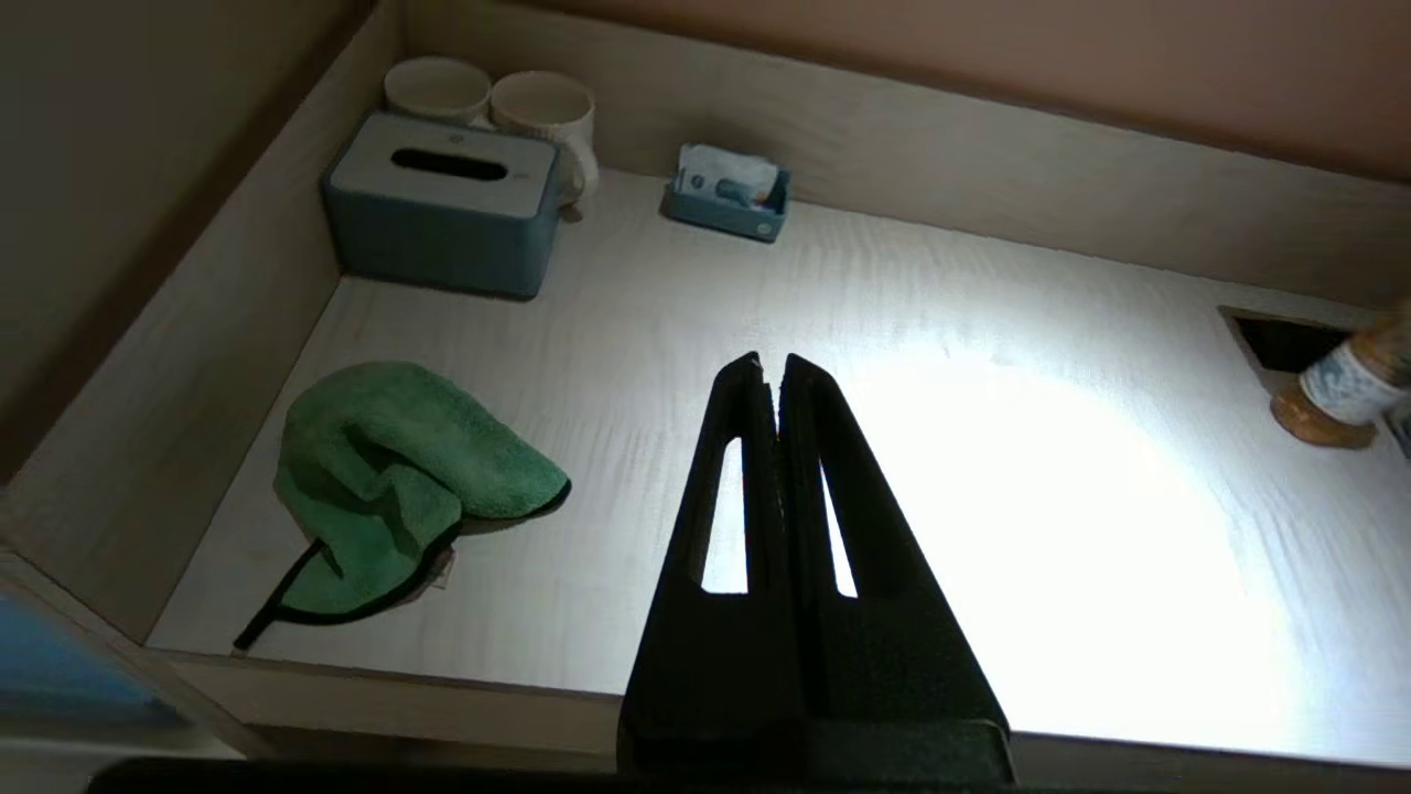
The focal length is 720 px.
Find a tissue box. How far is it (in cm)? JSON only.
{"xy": [438, 189], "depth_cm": 54.2}
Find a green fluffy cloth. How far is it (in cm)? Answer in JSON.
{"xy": [404, 461], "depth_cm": 44.1}
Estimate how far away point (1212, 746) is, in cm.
48.6
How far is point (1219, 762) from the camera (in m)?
0.504
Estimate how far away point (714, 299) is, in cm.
65.6
